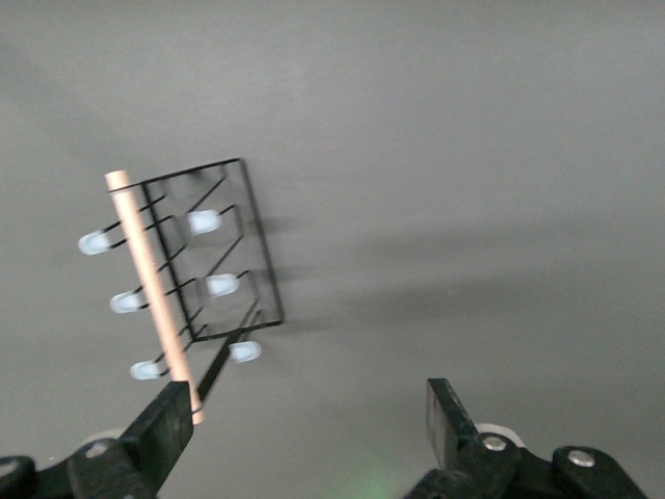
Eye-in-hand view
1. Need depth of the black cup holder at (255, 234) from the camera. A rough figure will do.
I'd say 518 millimetres.
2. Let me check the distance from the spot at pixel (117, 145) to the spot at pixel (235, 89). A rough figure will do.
About 161 millimetres, straight-line.
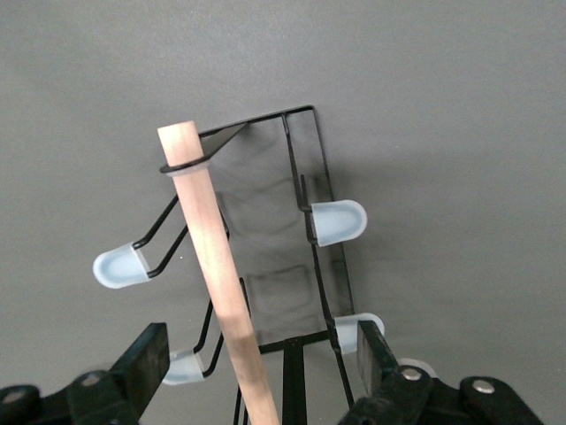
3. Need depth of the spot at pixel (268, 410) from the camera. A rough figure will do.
I'd say 162 millimetres.
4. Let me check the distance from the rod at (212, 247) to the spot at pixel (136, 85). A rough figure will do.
About 205 millimetres, straight-line.
